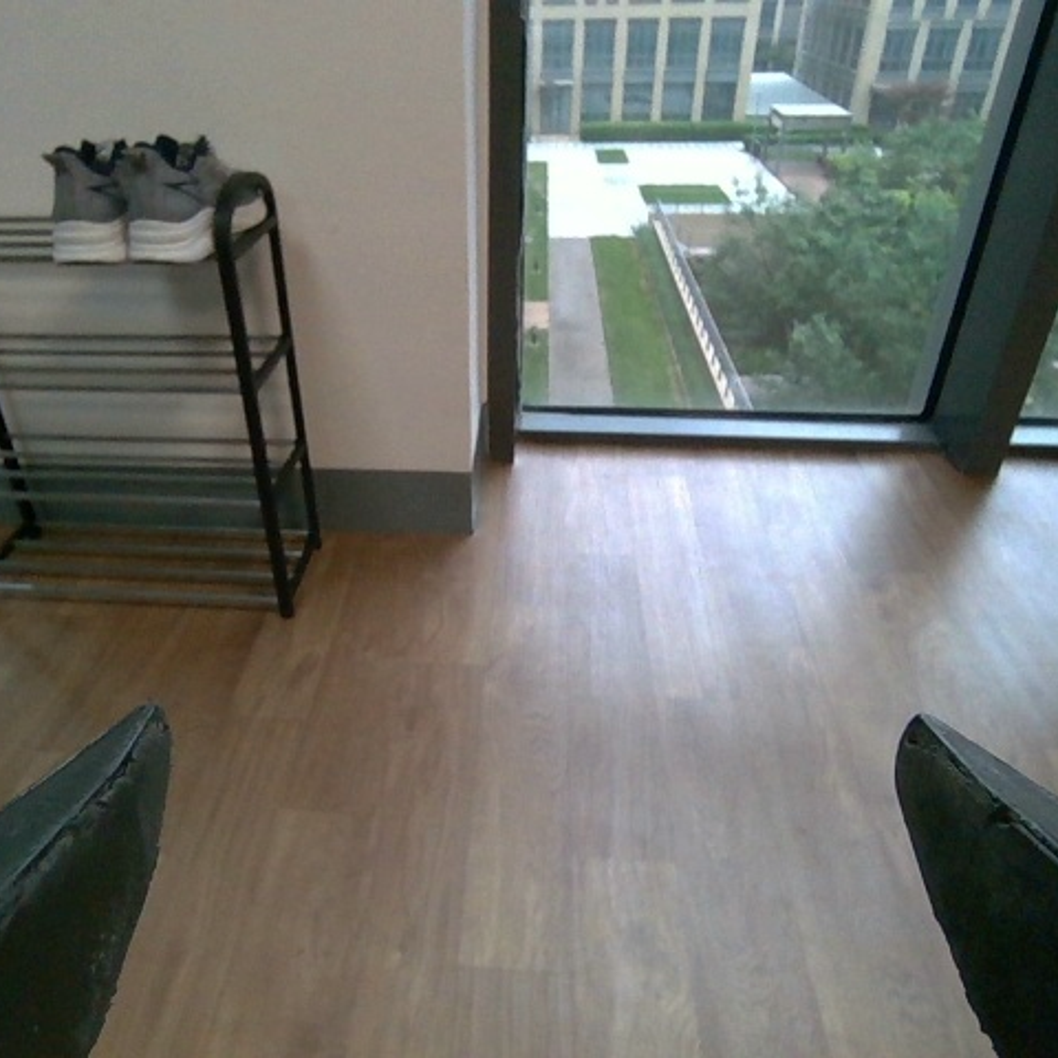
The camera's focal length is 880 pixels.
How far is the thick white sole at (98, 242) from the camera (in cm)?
95.3
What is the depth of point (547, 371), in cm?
159.7
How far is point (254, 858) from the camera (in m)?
0.899
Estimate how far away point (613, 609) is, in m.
1.237
